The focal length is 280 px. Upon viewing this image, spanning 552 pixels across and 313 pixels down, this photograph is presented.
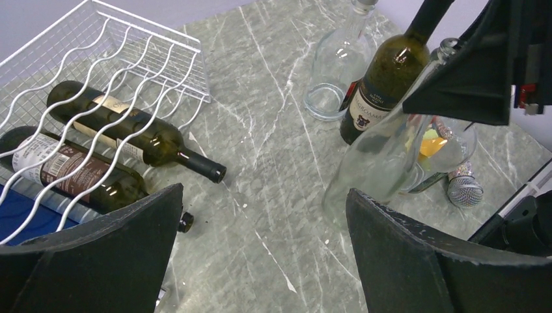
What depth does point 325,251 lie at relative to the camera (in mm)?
437

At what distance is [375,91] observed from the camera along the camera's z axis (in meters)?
0.411

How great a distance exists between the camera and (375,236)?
0.109m

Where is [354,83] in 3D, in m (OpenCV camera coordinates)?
(0.131, -0.124, 0.463)

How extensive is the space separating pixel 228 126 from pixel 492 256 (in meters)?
0.494

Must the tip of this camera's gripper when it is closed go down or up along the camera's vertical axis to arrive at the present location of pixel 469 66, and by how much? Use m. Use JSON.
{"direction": "up", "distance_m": 0.086}

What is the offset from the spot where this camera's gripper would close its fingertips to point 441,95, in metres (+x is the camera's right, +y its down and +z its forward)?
(0.145, -0.070, 0.084)

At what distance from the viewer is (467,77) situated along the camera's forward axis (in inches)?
8.39

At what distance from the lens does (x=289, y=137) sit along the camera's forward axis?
0.532 meters

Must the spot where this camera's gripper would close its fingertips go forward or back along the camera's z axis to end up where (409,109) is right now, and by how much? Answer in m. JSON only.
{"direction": "forward", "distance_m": 0.108}

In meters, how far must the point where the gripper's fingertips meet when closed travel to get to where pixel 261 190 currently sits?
0.328

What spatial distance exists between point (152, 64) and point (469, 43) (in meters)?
0.565

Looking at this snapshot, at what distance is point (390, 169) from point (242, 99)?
34.7 cm

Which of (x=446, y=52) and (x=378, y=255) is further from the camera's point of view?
(x=446, y=52)

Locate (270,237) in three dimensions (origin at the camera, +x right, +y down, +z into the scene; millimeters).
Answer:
(-7, 123, 439)

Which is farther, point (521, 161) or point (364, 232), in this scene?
point (521, 161)

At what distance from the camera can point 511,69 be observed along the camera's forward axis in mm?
184

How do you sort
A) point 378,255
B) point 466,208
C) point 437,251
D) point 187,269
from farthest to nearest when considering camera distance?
1. point 466,208
2. point 187,269
3. point 378,255
4. point 437,251

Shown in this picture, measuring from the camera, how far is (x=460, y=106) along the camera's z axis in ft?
0.748

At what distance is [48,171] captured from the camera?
0.375 m

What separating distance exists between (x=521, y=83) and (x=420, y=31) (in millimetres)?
178

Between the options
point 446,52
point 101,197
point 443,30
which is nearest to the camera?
point 446,52

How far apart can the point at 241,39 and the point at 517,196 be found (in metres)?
0.646

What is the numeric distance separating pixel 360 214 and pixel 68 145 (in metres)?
0.433

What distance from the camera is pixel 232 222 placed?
1.459ft

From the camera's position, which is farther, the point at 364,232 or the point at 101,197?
the point at 101,197

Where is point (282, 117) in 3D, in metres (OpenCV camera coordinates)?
(0.015, -0.081, 0.553)
